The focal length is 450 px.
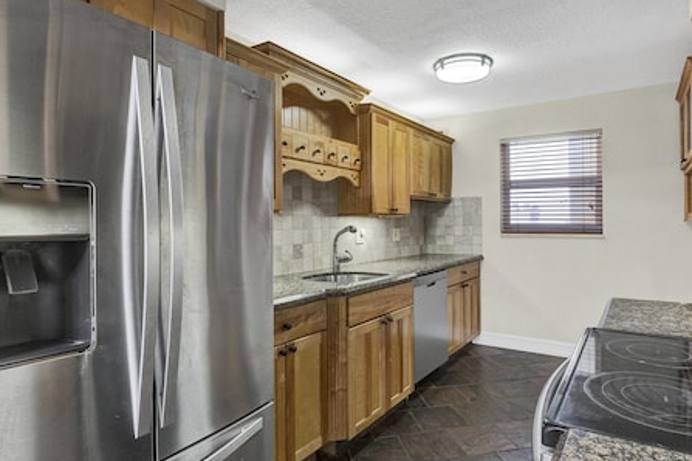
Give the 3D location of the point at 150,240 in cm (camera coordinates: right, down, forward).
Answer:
(-50, 3, 120)

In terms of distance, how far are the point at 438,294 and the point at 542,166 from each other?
1.71m

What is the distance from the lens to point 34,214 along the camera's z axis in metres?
1.04

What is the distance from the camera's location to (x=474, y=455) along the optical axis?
2.41 meters

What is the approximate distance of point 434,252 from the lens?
474cm

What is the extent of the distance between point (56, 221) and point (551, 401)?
3.91ft

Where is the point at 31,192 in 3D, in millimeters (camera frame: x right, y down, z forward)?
(-687, -84, 1037)

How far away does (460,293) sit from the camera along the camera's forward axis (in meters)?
3.94

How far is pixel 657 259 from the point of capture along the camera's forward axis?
11.8ft

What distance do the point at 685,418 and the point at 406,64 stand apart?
9.09 feet

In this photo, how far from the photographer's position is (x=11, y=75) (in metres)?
0.96

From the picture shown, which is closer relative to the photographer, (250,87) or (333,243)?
(250,87)

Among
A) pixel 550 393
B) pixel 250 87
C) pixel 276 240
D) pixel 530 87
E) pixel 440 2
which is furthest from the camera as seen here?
pixel 530 87

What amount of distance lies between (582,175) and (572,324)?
1.36 meters

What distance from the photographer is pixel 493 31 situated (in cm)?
259

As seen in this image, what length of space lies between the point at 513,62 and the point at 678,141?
163 cm

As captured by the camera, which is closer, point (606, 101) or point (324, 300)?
point (324, 300)

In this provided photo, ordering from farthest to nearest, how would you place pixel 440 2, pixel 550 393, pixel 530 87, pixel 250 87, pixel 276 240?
1. pixel 530 87
2. pixel 276 240
3. pixel 440 2
4. pixel 250 87
5. pixel 550 393

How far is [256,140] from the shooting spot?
1553 millimetres

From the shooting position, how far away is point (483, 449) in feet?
8.10

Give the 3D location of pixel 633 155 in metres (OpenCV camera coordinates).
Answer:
(2.45, -0.64, 3.67)

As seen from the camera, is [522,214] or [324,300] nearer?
[324,300]

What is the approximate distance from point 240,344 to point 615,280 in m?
3.54
